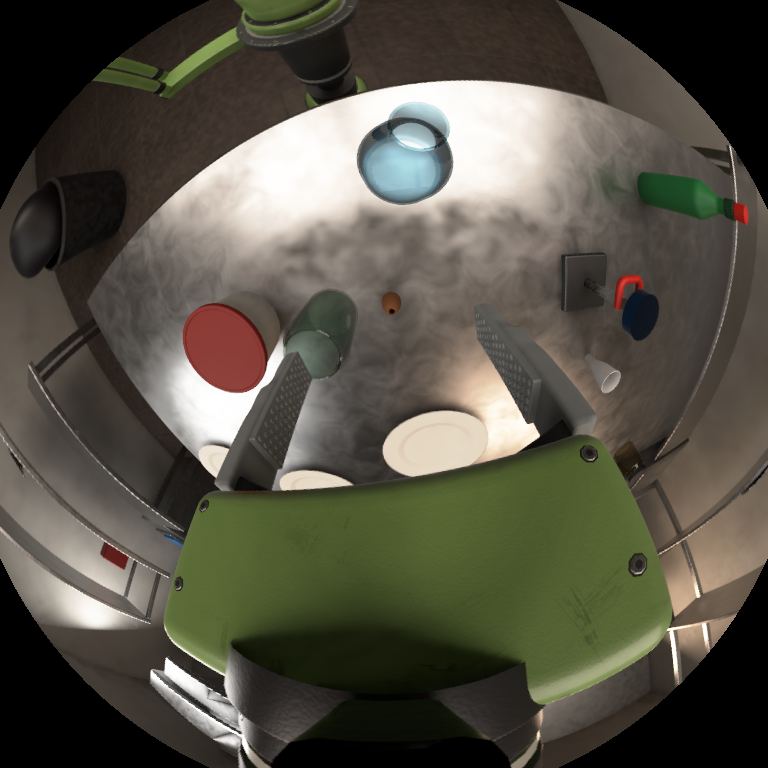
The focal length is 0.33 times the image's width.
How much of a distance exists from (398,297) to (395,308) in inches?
1.19

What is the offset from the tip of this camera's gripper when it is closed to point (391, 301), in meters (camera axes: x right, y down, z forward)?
(0.008, -0.086, 0.181)

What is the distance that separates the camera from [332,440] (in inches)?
21.38

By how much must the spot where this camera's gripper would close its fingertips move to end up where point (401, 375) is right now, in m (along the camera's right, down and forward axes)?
(0.029, 0.008, 0.293)

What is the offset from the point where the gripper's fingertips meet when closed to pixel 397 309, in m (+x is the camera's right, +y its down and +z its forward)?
(0.016, -0.075, 0.180)

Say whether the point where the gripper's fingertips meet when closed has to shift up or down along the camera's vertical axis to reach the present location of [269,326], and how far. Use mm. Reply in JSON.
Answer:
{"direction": "up", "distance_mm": 59}

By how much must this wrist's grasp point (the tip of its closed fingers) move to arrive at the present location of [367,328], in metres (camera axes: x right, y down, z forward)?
(-0.027, -0.062, 0.239)

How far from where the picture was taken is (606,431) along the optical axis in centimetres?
55.9

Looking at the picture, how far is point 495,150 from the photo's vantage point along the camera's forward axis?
8.34 inches

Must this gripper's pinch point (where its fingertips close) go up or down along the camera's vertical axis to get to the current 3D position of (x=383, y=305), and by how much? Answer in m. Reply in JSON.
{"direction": "up", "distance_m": 0.084}

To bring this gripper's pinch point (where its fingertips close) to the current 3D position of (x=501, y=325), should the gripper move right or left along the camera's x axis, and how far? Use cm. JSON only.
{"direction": "right", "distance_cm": 5.2}

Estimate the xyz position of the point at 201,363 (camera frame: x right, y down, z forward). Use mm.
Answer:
(-275, -31, 314)

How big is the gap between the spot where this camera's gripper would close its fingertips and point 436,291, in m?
0.242

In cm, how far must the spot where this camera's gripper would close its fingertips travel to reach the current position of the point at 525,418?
8.6

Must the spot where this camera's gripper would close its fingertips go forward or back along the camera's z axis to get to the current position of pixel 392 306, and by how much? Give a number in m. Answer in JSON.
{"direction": "forward", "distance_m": 0.174}

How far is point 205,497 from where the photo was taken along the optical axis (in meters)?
0.056

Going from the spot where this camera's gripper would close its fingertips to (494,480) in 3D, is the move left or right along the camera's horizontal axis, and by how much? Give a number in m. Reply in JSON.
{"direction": "right", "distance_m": 0.019}

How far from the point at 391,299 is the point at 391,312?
21mm

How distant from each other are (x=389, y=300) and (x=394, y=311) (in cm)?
2.3

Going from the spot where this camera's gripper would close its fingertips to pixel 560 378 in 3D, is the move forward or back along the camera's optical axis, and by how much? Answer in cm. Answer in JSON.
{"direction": "back", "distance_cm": 7.4}
